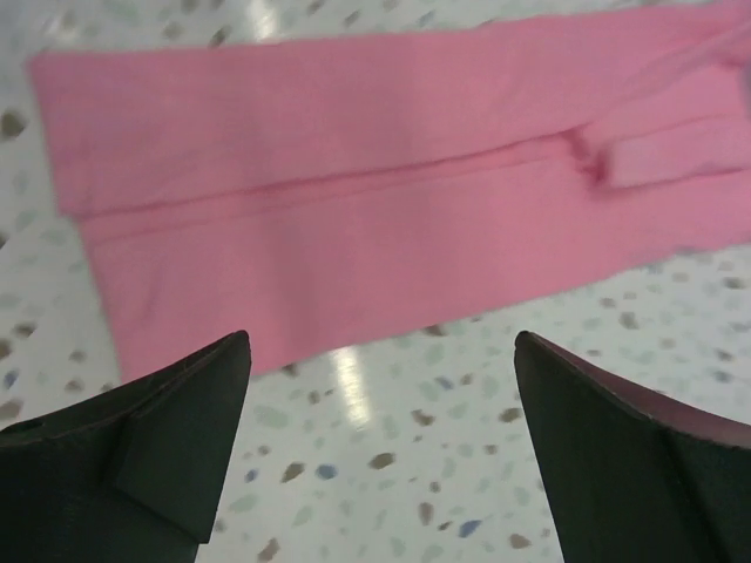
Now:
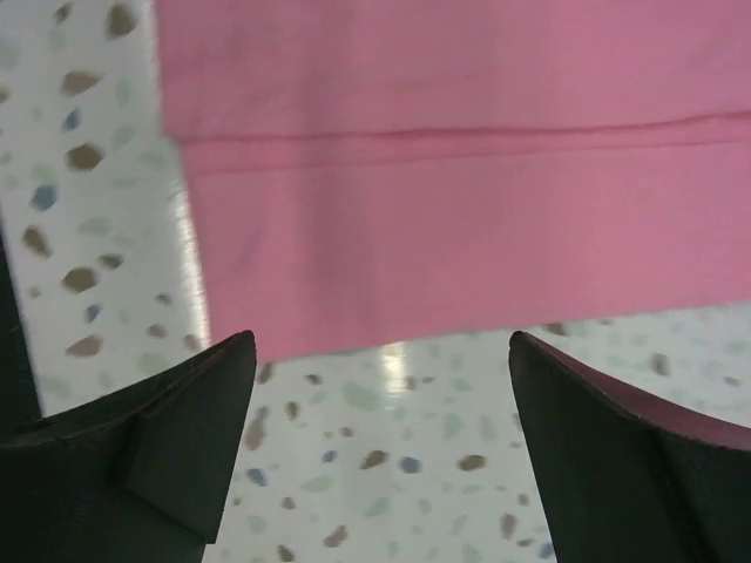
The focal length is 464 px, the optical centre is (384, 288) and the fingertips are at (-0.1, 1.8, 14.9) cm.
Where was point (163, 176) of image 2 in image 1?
[65, 250]
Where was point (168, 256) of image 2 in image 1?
[77, 317]
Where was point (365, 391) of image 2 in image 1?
[274, 411]
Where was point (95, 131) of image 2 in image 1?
out of view
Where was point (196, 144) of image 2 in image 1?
[92, 219]
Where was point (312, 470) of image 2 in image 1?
[237, 491]
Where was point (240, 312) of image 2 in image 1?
[150, 356]
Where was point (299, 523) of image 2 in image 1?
[233, 543]
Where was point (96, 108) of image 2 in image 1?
out of view
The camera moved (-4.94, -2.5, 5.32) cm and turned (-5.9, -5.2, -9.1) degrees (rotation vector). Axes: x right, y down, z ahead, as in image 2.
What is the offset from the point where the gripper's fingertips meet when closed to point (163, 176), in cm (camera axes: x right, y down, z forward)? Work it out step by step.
Match in image 1: (65, 250)
Lens distortion: small, but there's too little parallax to triangulate reliably
Depth ≈ 26.8 cm
Right of the camera ≈ -12.9 cm
Down from the camera ≈ -6.6 cm
From the fingertips = (right, down, depth) - fingertips = (-12.9, -6.6, 26.8) - (-0.1, 1.8, 14.9) = (-12.8, -8.4, 11.9) cm
Is that point where the fingertips would close? no
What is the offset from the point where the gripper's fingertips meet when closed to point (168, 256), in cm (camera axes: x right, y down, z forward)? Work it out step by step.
Match in image 1: (77, 317)
Lens distortion: small, but there's too little parallax to triangulate reliably
Depth ≈ 27.5 cm
Right of the camera ≈ -13.0 cm
Down from the camera ≈ -1.9 cm
From the fingertips = (right, down, depth) - fingertips = (-13.0, -1.9, 27.5) - (-0.1, 1.8, 14.9) = (-12.9, -3.7, 12.6) cm
Is that point where the fingertips would close? no
